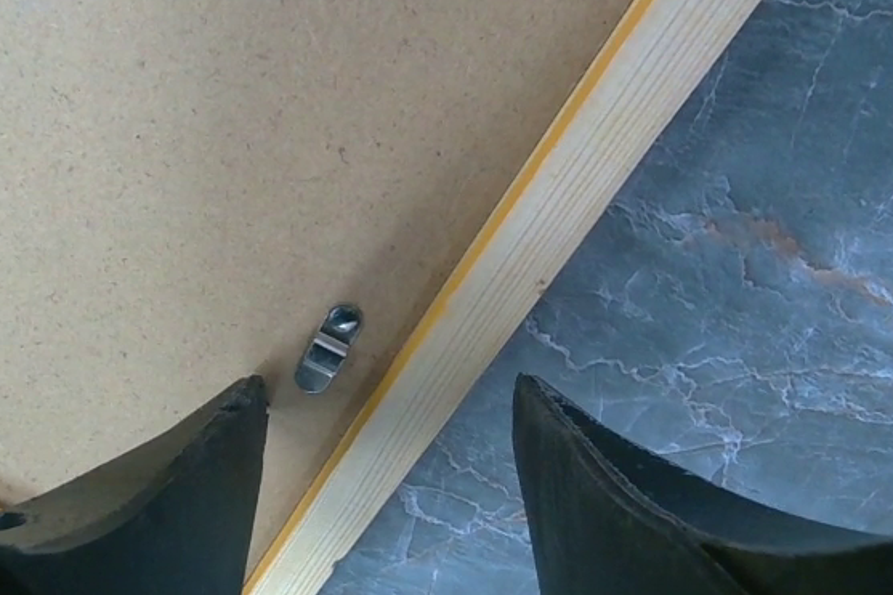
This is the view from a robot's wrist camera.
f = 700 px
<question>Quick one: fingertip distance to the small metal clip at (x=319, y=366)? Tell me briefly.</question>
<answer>Straight-line range from the fingertips to the small metal clip at (x=319, y=366): 16 mm.</answer>
